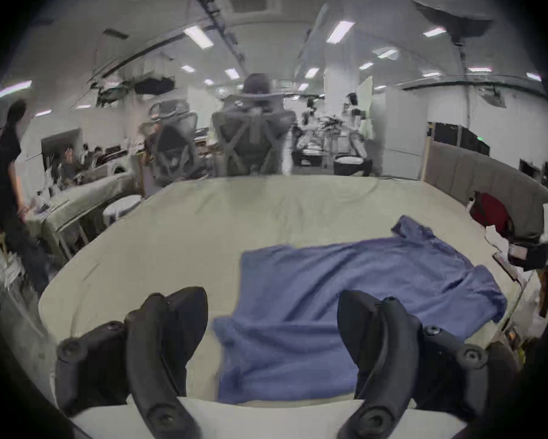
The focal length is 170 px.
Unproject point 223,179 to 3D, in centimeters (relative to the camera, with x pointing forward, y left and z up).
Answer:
(107.4, 32.9, 26.1)

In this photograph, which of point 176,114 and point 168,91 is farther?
point 168,91

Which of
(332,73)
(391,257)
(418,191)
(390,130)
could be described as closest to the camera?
(391,257)

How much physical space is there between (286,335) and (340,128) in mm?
3312

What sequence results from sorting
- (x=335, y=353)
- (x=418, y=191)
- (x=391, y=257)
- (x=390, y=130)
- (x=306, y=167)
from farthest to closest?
(x=306, y=167)
(x=390, y=130)
(x=418, y=191)
(x=391, y=257)
(x=335, y=353)

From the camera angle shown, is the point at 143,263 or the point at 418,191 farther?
the point at 418,191

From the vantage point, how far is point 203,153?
142.9 centimetres

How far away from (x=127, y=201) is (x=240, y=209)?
3.116 feet

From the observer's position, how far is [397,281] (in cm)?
30.9

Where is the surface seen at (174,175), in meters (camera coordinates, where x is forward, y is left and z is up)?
(1.355, 0.895, 0.396)

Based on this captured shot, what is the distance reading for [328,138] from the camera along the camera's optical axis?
11.599 ft

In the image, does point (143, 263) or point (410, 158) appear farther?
point (410, 158)

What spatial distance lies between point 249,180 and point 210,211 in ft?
1.462

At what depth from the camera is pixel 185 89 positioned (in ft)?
15.805

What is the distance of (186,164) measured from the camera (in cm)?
136.2

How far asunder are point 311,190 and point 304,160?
9.933 feet

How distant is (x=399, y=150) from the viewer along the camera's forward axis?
99.46 inches

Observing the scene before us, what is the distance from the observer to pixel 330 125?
9.392 feet

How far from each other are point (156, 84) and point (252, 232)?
23.741ft

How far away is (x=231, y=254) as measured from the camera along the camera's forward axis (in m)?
0.428

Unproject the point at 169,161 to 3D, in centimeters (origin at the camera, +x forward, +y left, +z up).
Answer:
(127.9, 91.8, 50.2)

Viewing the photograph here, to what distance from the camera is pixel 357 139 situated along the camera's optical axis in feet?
8.666

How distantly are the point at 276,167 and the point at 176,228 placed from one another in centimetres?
89.8
